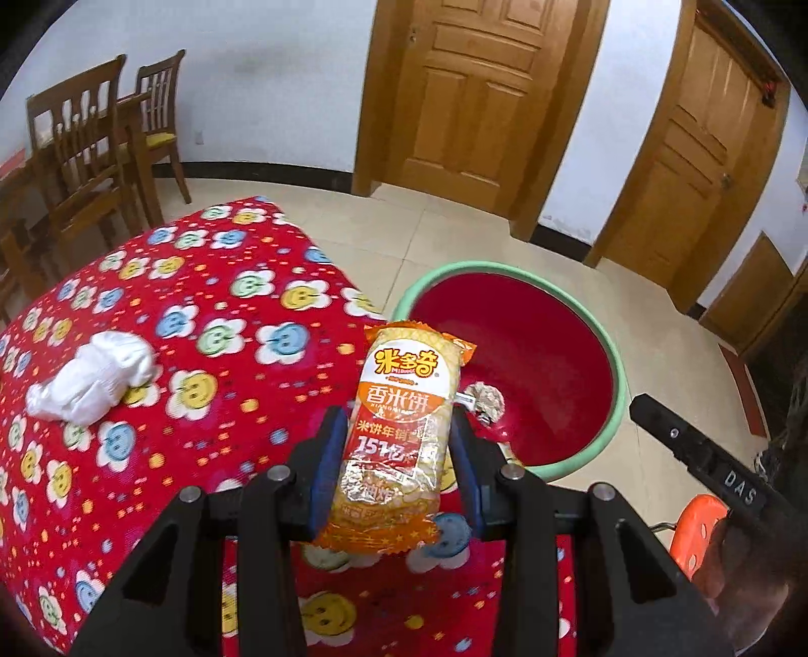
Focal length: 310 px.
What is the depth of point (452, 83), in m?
1.160
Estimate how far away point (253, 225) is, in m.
0.294
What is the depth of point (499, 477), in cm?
7.4
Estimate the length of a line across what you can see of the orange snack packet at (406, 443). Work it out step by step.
Real span ≈ 3.6 cm
Endpoints: (348, 429), (445, 453)
Span in pixels = √((445 - 348)² + (453 - 429)²) = 100 px
